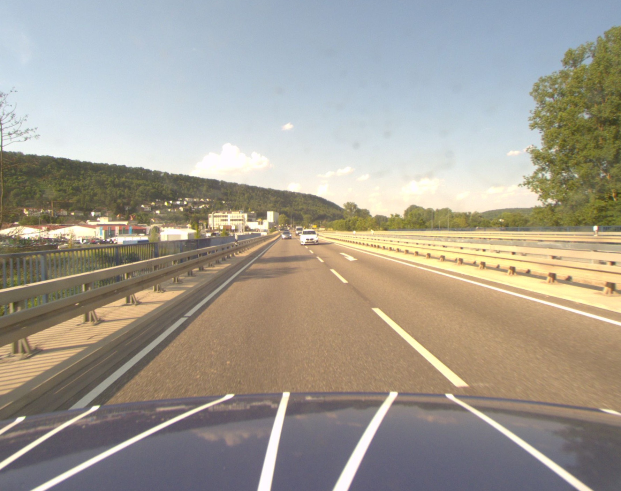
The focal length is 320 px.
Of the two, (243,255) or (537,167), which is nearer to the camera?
(243,255)

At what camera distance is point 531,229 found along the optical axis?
25172 mm

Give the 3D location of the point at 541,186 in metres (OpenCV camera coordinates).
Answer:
(41.77, -10.78, 61.28)

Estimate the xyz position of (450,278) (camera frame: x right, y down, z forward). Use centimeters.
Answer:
(402, 96, 967)

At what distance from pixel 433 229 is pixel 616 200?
28.9 meters

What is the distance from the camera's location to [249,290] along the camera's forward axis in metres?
8.90

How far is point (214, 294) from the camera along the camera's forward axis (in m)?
8.32

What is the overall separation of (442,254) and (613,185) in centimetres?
5515

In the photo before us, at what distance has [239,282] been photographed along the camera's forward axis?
10.5 meters

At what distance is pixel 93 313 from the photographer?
4576 mm

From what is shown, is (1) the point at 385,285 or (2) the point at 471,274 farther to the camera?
(2) the point at 471,274

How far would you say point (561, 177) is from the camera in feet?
198

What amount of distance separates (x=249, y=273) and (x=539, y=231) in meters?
20.8

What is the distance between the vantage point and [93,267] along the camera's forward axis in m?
6.87

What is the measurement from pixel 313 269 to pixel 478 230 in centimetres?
2292

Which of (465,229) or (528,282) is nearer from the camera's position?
(528,282)

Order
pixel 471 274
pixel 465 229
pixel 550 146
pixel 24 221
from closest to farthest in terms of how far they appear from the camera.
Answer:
pixel 471 274 → pixel 24 221 → pixel 465 229 → pixel 550 146

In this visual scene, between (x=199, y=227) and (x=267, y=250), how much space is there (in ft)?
104

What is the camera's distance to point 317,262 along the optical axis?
1461 centimetres

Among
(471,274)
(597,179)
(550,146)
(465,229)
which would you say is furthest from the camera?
(550,146)

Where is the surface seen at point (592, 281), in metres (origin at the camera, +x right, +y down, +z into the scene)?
(5.37, 0.67, 6.58)

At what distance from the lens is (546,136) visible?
2233 inches

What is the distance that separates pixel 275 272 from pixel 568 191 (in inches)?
2561
